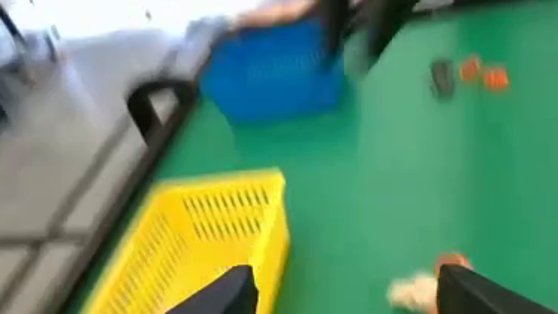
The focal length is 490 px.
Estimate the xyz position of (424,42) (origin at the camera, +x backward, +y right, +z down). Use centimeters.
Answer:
(-59.2, 17.6, -13.7)

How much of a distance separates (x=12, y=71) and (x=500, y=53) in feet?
13.102

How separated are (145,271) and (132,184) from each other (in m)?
0.179

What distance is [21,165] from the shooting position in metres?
2.630

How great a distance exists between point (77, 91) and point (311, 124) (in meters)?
3.061

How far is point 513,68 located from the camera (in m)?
0.487

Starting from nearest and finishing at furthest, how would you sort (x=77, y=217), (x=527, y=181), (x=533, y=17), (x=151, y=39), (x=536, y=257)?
(x=536, y=257)
(x=527, y=181)
(x=533, y=17)
(x=77, y=217)
(x=151, y=39)

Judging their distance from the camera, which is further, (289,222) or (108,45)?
(108,45)

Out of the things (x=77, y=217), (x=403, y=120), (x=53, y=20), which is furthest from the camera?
(x=53, y=20)

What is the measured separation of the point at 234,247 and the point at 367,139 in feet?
0.557

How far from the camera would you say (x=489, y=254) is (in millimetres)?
322

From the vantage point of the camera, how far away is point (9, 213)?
227.1 centimetres

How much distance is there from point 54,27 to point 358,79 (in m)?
4.280

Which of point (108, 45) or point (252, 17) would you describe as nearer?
point (252, 17)

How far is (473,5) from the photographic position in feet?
2.041

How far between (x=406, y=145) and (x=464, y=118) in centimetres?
6.1

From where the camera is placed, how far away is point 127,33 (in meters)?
3.864

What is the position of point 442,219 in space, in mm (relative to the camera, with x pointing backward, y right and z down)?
(-362, 125, 47)

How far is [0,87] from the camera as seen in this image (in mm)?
3577

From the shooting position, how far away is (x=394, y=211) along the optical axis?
385 mm

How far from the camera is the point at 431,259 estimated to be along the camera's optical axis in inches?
13.20

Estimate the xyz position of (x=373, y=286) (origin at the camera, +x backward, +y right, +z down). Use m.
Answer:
(-0.333, 0.067, 0.092)

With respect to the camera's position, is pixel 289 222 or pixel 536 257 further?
pixel 289 222
